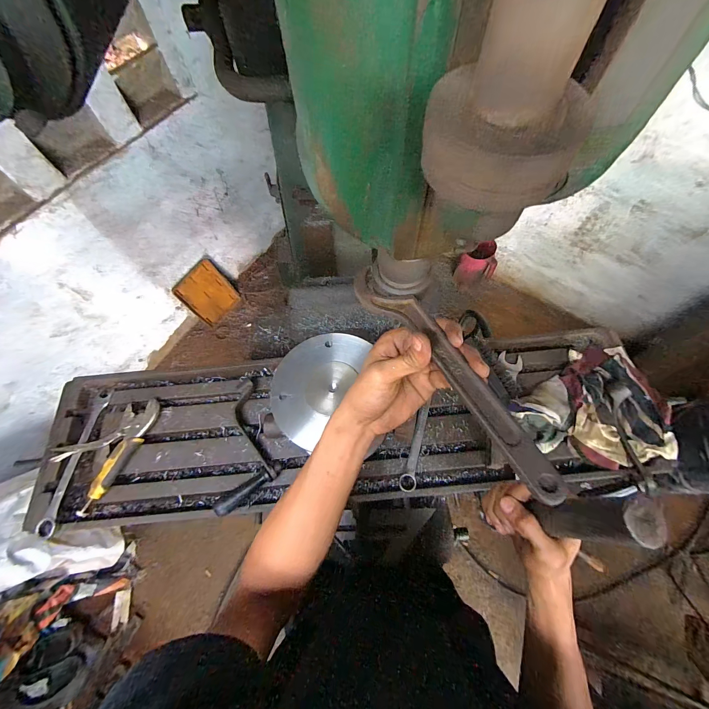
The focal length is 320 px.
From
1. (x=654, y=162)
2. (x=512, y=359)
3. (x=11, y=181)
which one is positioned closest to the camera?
(x=512, y=359)

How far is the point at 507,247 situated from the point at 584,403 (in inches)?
49.83

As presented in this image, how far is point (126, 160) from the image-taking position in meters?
1.106

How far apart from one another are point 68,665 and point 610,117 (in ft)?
5.999

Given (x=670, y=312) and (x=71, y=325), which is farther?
(x=670, y=312)

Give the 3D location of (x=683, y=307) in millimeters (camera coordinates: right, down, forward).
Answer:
(1331, -192, 1292)

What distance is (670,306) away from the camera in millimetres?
1332

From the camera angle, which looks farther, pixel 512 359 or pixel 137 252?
pixel 137 252

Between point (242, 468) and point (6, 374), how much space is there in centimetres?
108.3

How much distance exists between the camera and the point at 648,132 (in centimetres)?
99.7

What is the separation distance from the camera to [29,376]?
113.6 centimetres

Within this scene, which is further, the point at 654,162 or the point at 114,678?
the point at 114,678

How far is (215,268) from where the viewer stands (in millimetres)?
1628

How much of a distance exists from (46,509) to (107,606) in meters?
1.043

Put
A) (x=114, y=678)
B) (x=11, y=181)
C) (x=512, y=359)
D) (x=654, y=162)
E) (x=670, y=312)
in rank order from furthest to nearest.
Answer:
(x=670, y=312) → (x=114, y=678) → (x=654, y=162) → (x=11, y=181) → (x=512, y=359)

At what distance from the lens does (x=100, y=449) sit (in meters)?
0.539

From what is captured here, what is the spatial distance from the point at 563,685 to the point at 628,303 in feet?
5.372

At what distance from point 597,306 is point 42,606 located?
8.284 feet

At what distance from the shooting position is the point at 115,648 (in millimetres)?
1150

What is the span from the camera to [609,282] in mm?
1431

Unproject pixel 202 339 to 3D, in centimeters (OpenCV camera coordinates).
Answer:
(-82.2, -8.3, 172.3)

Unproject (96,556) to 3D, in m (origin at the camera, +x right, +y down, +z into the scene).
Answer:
(-0.951, 0.743, 1.176)

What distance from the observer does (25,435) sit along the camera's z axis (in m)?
1.218
